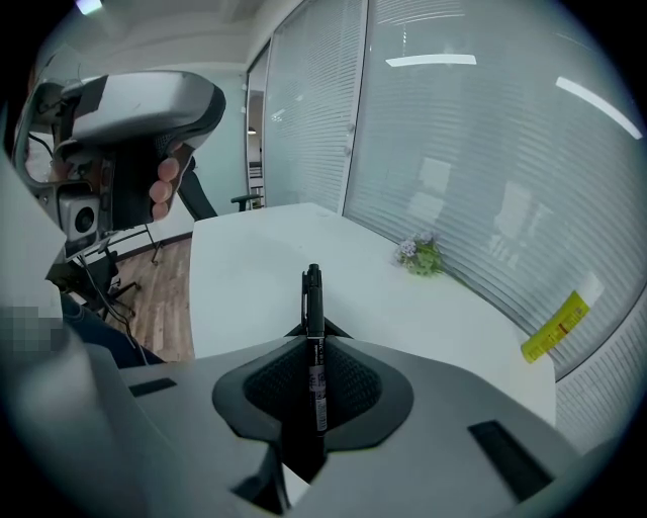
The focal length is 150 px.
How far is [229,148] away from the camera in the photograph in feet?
5.223

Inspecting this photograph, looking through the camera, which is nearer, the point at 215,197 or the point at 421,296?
the point at 421,296

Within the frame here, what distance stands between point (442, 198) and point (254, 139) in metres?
2.351

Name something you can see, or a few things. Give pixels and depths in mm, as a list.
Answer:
- slim black marker [314, 305]: 109 mm

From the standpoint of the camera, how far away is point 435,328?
239 millimetres

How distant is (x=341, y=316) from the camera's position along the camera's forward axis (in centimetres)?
25.5

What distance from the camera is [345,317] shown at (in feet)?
0.831

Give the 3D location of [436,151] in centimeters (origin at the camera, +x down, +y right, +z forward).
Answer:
(-31.0, 32.4, 32.6)

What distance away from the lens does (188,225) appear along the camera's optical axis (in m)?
1.914

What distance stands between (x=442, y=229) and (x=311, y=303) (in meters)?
0.474

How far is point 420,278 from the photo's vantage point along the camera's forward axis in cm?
36.2

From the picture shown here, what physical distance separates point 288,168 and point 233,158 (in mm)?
1426

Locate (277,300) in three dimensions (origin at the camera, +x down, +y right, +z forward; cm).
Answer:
(7.6, -8.3, 26.8)

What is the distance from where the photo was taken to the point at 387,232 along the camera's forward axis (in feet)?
1.781

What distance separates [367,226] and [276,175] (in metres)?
0.937

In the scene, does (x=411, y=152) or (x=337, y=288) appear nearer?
(x=337, y=288)

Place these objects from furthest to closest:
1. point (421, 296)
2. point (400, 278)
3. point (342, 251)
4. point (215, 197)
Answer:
point (215, 197)
point (342, 251)
point (400, 278)
point (421, 296)

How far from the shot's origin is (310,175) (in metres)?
0.799
